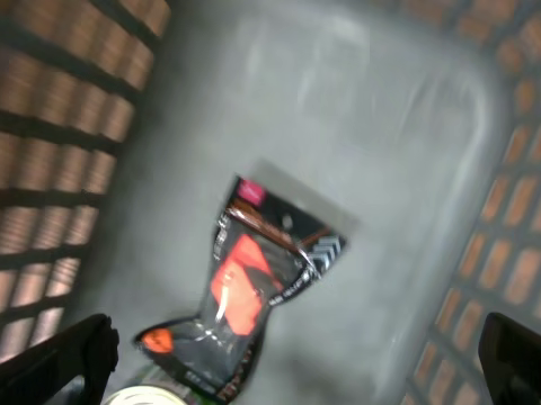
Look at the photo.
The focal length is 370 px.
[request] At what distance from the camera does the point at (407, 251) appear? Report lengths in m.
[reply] Looks like 0.236 meters.
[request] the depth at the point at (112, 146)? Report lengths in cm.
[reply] Approximately 24.0 centimeters.
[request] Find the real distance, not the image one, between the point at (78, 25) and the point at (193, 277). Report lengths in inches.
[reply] Just about 6.4 inches.
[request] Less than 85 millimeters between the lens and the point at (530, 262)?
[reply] Nope
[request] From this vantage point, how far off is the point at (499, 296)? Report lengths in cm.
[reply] 17.5 centimeters or so.
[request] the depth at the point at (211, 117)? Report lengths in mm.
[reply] That's 252 millimeters.
